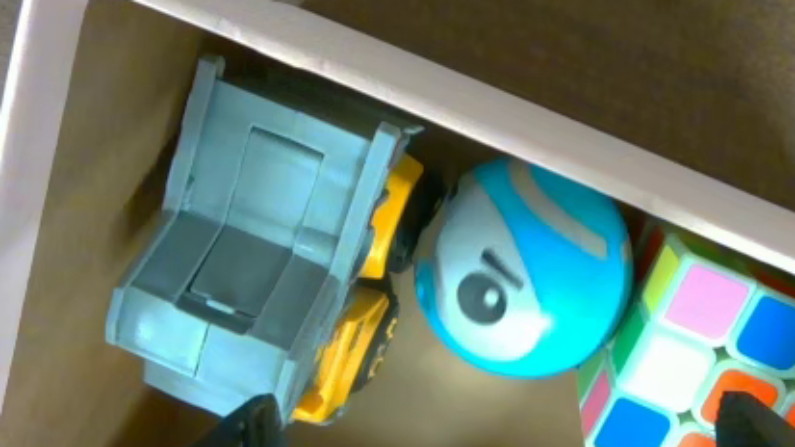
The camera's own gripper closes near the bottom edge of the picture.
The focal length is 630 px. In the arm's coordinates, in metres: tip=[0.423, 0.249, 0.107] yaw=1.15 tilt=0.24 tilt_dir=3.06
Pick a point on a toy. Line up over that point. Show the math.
Toy: at (524, 272)
Going straight down, the gripper lands at: (504, 296)
Error right in the image ≈ 0.005 m
Error up in the image ≈ 0.007 m
Image right, in the arm's axes = (cos(yaw), sin(yaw)) = (cos(1.15), sin(1.15)) = (0.408, 0.913)
Image up, in the arm's axes = (-sin(yaw), cos(yaw)) = (-0.913, 0.408)
Move = error right × image right + error up × image up = 0.005 × (0.408, 0.913) + 0.007 × (-0.913, 0.408) = (-0.004, 0.007) m
Target = tip + move = (0.423, 0.249) + (-0.004, 0.007) = (0.419, 0.256) m
Length of the move = √((-0.004)² + 0.007²) = 0.008 m
Already lined up (within 0.02 m)? 0.008 < 0.02, so yes
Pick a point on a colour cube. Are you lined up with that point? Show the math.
Colour cube: at (726, 330)
Going straight down, the gripper lands at: (504, 296)
Error right in the image ≈ 0.052 m
Error up in the image ≈ -0.005 m
Image right, in the arm's axes = (cos(yaw), sin(yaw)) = (cos(1.15), sin(1.15)) = (0.408, 0.913)
Image up, in the arm's axes = (-sin(yaw), cos(yaw)) = (-0.913, 0.408)
Move = error right × image right + error up × image up = 0.052 × (0.408, 0.913) + (-0.005) × (-0.913, 0.408) = (0.026, 0.045) m
Target = tip + move = (0.423, 0.249) + (0.026, 0.045) = (0.449, 0.294) m
Length of the move = √(0.026² + 0.045²) = 0.052 m
Lined up (within 0.02 m)? 0.052 ≥ 0.02, so no
